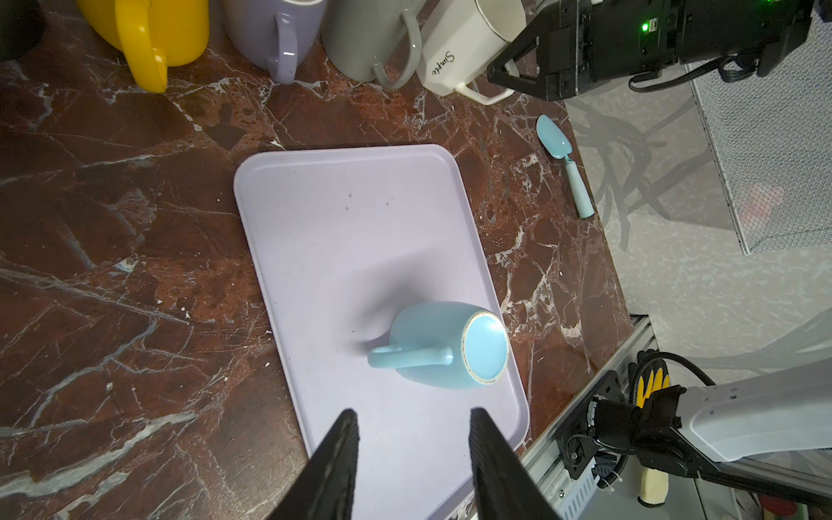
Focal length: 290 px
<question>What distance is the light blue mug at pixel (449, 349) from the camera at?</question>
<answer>24.2cm</answer>
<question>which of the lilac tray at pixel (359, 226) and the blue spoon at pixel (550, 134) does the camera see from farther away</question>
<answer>The blue spoon</answer>
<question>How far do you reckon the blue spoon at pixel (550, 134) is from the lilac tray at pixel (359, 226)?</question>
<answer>44.0cm</answer>
